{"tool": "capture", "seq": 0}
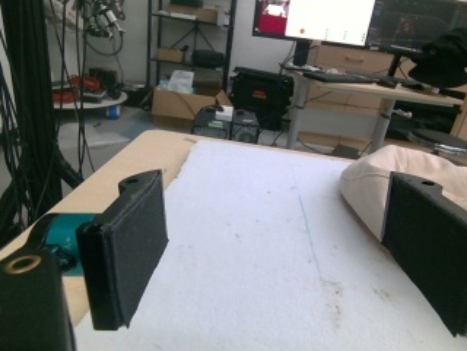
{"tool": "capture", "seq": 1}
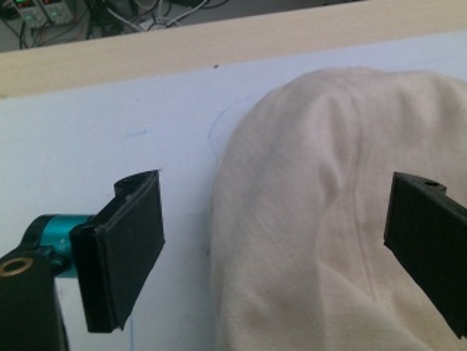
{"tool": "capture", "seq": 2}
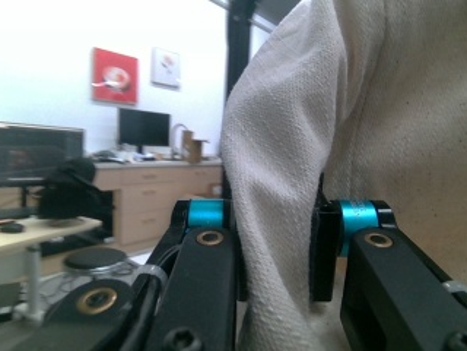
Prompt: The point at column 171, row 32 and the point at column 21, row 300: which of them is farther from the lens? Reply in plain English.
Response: The point at column 171, row 32, by depth.

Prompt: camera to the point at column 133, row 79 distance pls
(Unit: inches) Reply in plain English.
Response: Estimated at 140.5in.

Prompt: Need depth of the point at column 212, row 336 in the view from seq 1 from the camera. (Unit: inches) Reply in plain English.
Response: It's 5.6in away.

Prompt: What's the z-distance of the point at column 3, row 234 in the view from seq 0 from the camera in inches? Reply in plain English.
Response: It's about 40.8in away.

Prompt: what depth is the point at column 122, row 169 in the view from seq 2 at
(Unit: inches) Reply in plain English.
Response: Looks like 113.4in.

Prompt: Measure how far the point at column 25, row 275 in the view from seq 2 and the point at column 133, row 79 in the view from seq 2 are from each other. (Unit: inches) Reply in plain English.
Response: About 94.1in.

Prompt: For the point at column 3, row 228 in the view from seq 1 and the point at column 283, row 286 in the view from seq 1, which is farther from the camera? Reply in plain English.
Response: The point at column 3, row 228 in the view from seq 1 is further.

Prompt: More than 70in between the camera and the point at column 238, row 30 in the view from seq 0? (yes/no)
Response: yes

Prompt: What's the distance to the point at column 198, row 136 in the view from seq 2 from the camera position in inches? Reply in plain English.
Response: Roughly 165.9in from the viewpoint.

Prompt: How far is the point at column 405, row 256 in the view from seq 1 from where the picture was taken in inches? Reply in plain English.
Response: 3.6in, roughly.

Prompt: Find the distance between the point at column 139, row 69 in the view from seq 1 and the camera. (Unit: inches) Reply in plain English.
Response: It's 9.9in away.

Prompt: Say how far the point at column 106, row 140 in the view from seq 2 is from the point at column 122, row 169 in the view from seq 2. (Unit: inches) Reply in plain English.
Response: Somewhere around 23.5in.

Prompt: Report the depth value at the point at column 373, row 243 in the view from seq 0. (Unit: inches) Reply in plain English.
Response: Maybe 10.5in.

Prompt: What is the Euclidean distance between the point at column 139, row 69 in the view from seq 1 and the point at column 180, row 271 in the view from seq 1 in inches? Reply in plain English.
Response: My estimate is 6.6in.

